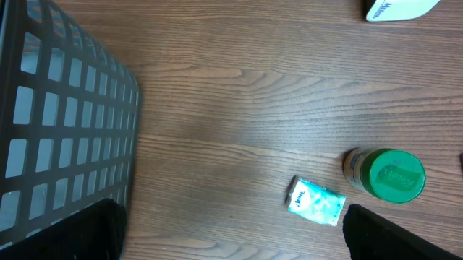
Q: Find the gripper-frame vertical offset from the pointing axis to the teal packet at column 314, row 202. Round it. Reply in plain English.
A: The TCP, moving up or down in the gripper's own frame to center on the teal packet at column 314, row 202, needs to go 17 cm down.
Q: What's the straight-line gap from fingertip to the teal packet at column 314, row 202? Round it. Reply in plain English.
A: The Euclidean distance from the gripper fingertips to the teal packet at column 314, row 202 is 28 cm.
